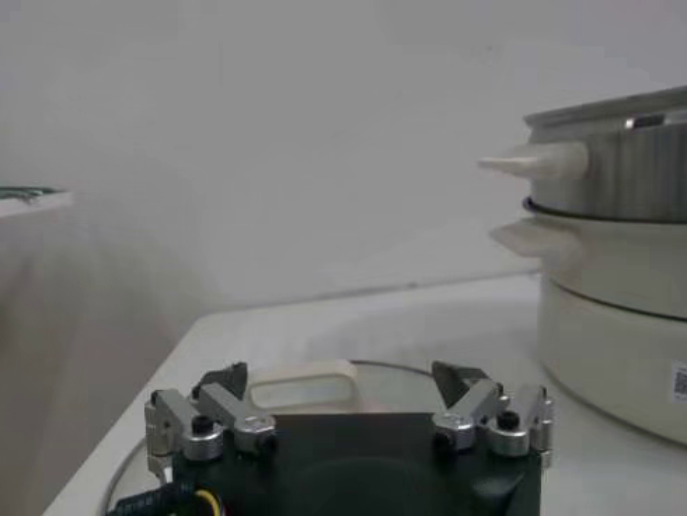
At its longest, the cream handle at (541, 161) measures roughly 3.0 inches.
